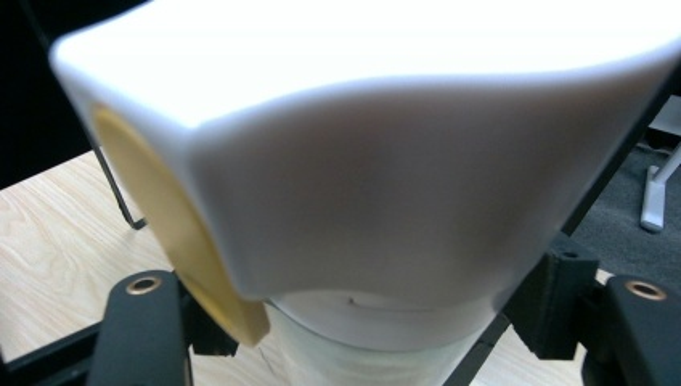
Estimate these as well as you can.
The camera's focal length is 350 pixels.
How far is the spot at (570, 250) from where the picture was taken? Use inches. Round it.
3

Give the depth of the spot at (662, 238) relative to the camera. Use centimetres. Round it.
133

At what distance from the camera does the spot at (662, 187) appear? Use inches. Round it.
61

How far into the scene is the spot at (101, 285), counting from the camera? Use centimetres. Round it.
38

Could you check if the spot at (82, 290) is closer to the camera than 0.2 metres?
no

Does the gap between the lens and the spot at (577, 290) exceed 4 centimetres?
yes

